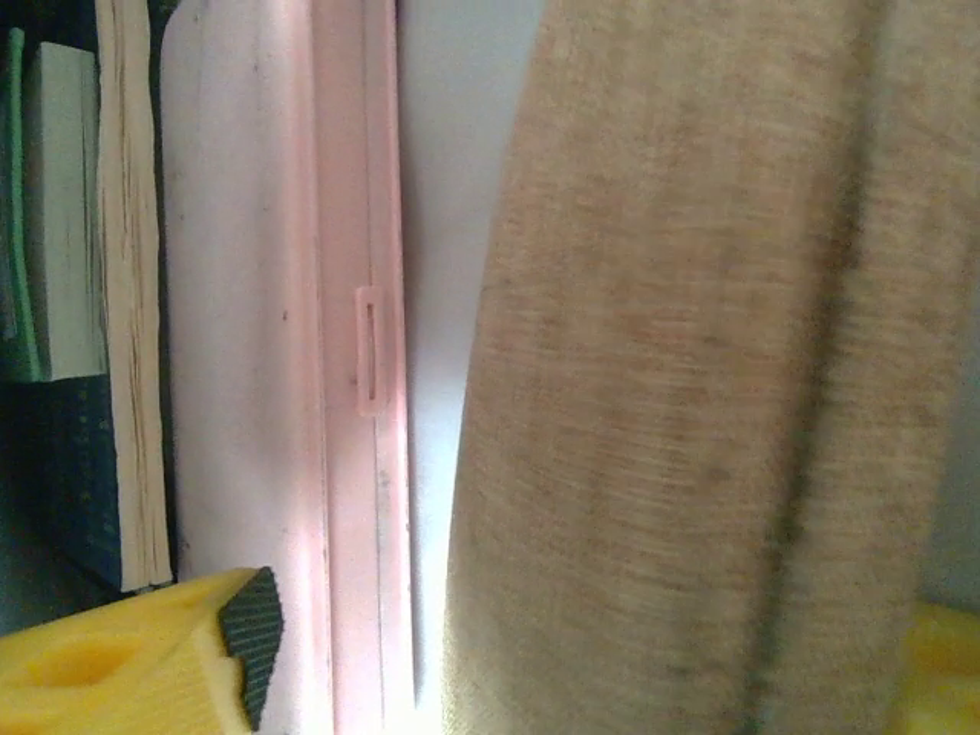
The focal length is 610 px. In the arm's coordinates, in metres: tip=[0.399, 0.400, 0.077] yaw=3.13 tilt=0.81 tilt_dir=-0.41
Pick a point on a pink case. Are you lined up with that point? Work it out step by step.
Pink case: at (284, 241)
Spot straight below the gripper: (502, 597)
Error right in the image ~ -0.055 m
Error up in the image ~ 0.056 m
Image right, in the arm's axes = (cos(yaw), sin(yaw)) = (cos(3.13), sin(3.13)) = (-1.000, 0.012)
Image up, in the arm's axes = (-sin(yaw), cos(yaw)) = (-0.012, -1.000)
Move = error right * image right + error up * image up = -0.055 * (-1.000, 0.012) + 0.056 * (-0.012, -1.000) = (0.054, -0.057) m
New position = tip + move = (0.399, 0.400) + (0.054, -0.057) = (0.453, 0.343) m
Distance to move = sqrt(0.054**2 + (-0.057)**2) = 0.079 m
Lined up (within 0.02 m)? 0.079 >= 0.02, so no
